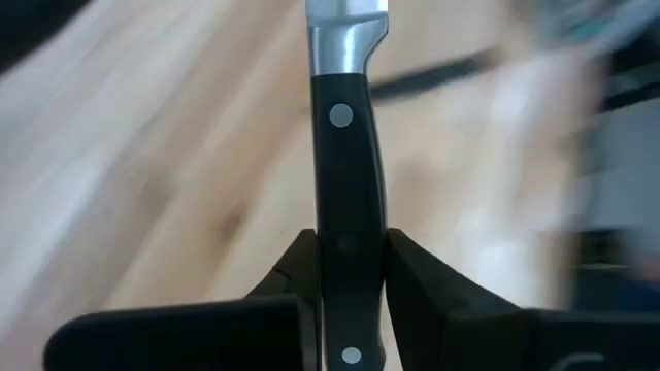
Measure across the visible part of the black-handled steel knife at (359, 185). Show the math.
Actual size ≈ 1.8 cm
Edges: (316, 185), (384, 185)
Size in the image = 384 - 316 = 68 px
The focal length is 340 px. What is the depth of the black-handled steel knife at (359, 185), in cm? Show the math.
Depth = focal length * actual size / size in the image = 340 * 1.8 / 68 = 9.0 cm
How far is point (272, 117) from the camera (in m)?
0.227
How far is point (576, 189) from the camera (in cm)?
36.5
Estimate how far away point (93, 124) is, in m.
0.181
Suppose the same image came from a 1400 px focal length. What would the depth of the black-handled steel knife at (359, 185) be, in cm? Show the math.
Depth = focal length * actual size / size in the image = 1400 * 1.8 / 68 = 37.1 cm
